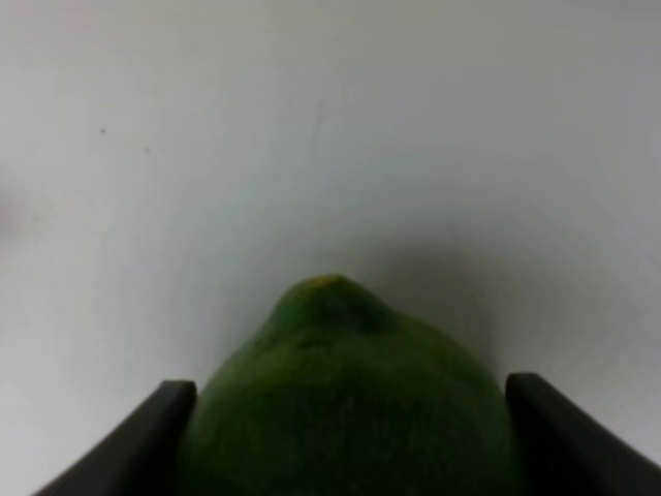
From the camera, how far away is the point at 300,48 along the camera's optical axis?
0.415 ft

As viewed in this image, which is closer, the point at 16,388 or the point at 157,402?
the point at 157,402

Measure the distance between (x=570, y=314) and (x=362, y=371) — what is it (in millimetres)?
65

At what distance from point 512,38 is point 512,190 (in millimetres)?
30

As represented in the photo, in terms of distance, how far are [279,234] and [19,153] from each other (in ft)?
0.19

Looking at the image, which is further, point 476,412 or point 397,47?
point 397,47

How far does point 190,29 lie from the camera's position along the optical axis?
126mm

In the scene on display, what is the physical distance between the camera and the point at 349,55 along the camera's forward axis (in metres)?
0.13

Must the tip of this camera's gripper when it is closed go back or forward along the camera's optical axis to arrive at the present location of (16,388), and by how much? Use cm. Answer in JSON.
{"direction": "forward", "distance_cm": 2.1}

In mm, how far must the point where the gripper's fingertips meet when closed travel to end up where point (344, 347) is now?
29

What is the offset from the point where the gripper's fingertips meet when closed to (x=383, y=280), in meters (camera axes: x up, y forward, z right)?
(0.025, 0.015, 0.007)

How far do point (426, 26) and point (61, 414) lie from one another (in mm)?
115

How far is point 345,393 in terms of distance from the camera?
0.287ft

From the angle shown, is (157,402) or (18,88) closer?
(157,402)

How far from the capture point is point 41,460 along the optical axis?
144mm

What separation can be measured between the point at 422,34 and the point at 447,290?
0.05 m

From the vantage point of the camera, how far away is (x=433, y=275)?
0.13 meters

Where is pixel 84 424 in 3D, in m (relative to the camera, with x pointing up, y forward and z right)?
(-0.039, 0.142, -0.055)

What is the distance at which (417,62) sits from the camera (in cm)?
12.6

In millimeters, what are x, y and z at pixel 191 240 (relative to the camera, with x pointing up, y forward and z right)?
(3, 134, -30)

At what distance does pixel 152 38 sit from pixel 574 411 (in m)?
0.10

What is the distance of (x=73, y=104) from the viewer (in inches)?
5.09

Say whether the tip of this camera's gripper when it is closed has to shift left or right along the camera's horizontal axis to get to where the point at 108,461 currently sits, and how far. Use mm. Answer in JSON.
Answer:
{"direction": "left", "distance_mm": 36}

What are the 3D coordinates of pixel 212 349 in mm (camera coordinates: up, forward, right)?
(-21, 138, -26)

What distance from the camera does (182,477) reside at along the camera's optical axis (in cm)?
9.4
